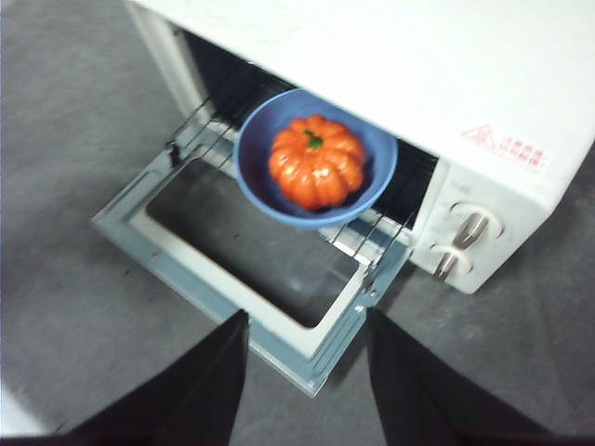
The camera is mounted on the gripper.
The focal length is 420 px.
Q: How long would a straight line from the pumpkin at (315, 162) to the dropped door at (237, 255) be?
A) 0.09 metres B) 0.17 metres
A: B
Q: What depth does the camera see the pumpkin at (315, 162) at?
A) 0.34 metres B) 0.08 metres C) 0.16 metres D) 0.71 metres
A: A
Q: So how far away from us is the dropped door at (237, 255) in this picture?
A) 0.21 metres B) 0.45 metres C) 0.99 metres
A: B
Q: How far into the scene is the surface at (572, 334), counting from the camera?
A) 0.19 metres B) 0.09 metres C) 0.04 metres D) 0.40 metres
A: D
Q: I need to know: is the surface at (493, 397) over 0.04 metres from the camera?
A) Yes B) No
A: A
